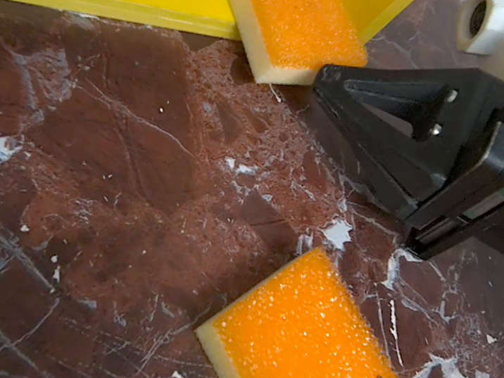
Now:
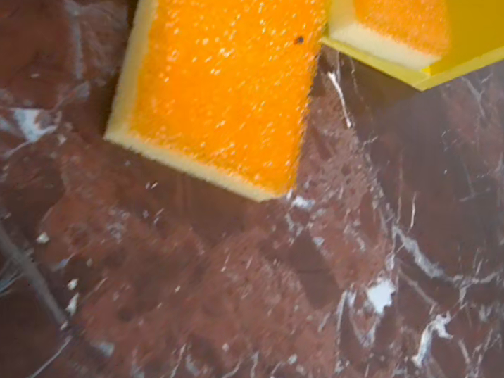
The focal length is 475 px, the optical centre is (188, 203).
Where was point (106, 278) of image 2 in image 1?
[81, 251]
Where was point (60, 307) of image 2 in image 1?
[46, 277]
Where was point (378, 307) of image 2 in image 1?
[337, 244]
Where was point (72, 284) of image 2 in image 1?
[53, 259]
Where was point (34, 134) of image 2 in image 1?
[5, 155]
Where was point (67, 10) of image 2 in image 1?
[16, 61]
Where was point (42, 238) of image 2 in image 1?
[24, 228]
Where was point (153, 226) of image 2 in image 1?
[114, 207]
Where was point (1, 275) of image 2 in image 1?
out of view
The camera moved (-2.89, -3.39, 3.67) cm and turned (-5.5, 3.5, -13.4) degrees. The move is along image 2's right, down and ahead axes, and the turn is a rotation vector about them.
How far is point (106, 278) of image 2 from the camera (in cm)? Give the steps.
Same point in image 1: (81, 251)
Lens distortion: small, but non-square pixels can throw off triangulation
Depth ≈ 15.0 cm
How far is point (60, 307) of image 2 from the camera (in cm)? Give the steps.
Same point in image 1: (46, 277)
Lens distortion: small, but non-square pixels can throw off triangulation
Depth ≈ 14.0 cm
